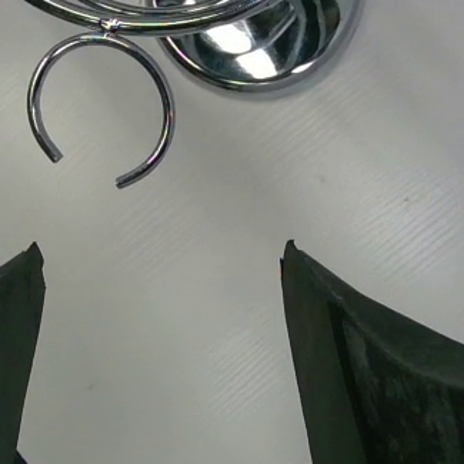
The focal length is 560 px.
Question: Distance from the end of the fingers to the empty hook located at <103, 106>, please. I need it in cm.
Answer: 27.7

